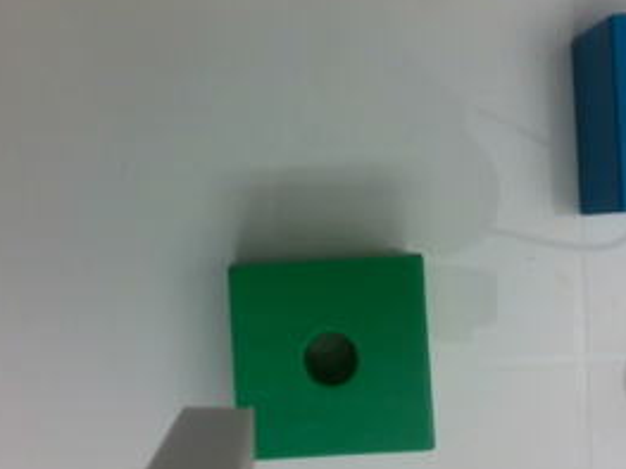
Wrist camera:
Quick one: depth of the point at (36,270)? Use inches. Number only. 9.7
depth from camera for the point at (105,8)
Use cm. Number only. 24.6
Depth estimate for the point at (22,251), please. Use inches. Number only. 9.7
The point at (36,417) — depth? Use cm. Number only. 24.8
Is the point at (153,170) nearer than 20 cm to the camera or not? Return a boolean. False
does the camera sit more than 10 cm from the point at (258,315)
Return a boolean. True
